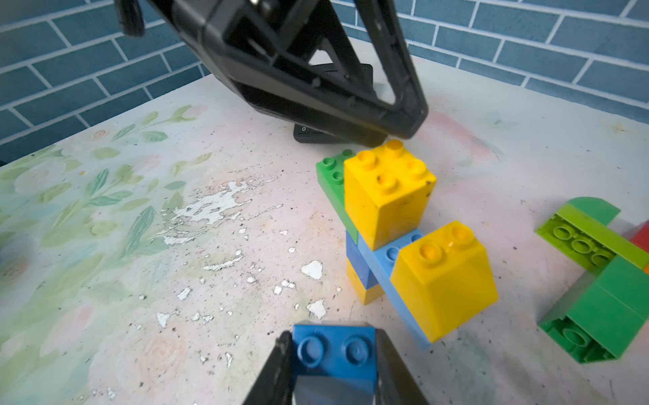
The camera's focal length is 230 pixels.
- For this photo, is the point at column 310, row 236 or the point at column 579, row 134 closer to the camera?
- the point at column 310, row 236
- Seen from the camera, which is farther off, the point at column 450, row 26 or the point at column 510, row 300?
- the point at column 450, row 26
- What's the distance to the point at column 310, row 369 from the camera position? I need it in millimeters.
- 83 millimeters
